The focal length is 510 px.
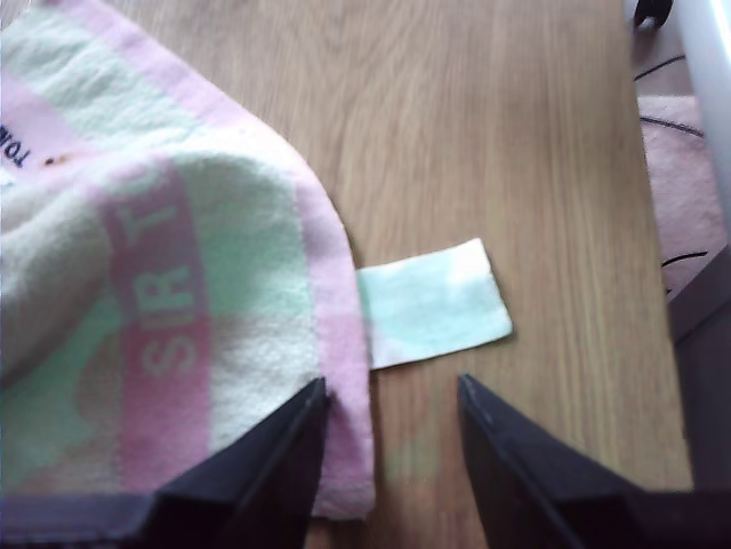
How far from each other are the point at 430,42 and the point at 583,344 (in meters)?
0.112

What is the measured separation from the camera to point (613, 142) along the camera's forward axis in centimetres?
15.9

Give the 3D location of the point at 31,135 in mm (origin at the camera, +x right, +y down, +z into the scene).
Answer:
(-114, -48, 172)

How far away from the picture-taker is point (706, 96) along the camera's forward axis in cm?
18.2

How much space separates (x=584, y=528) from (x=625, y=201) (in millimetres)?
111

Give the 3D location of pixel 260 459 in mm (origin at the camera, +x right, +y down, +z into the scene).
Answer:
(-20, 31, 91)

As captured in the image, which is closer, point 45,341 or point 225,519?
point 225,519

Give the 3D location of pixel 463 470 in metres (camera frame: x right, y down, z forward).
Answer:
(0.022, 0.047, 0.127)

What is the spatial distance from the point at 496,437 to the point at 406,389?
0.131 ft

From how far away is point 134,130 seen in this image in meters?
0.169

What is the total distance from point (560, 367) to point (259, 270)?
8.6 centimetres

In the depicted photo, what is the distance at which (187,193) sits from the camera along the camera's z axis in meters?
0.143

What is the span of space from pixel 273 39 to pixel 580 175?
0.114 m

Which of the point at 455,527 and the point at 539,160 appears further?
the point at 539,160

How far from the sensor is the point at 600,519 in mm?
63

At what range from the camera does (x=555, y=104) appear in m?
0.165

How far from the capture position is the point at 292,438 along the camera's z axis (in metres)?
0.100

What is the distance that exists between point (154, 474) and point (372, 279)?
0.075m

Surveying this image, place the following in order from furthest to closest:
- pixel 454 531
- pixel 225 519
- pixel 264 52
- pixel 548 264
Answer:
pixel 264 52
pixel 548 264
pixel 454 531
pixel 225 519

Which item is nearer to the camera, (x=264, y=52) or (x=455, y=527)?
(x=455, y=527)

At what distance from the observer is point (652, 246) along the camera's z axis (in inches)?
5.74

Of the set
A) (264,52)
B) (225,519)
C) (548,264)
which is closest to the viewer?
(225,519)

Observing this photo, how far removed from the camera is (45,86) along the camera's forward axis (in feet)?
0.590
